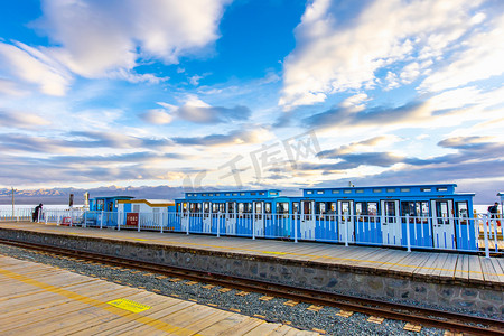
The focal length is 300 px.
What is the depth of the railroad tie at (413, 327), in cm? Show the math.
Edges: (404, 325), (421, 329)
Real size: about 36.3 cm
Size in pixels = sqrt((421 - 404)^2 + (329 - 325)^2) = 17 px
Depth = focal length * real size / size in pixels = 300 * 36.3 / 17 = 640.6 cm
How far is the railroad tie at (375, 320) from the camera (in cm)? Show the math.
Edges: (368, 318), (383, 321)
Real size: about 34.8 cm
Size in pixels = sqrt((383 - 368)^2 + (321 - 318)^2) = 15 px
Depth = focal length * real size / size in pixels = 300 * 34.8 / 15 = 696.0 cm
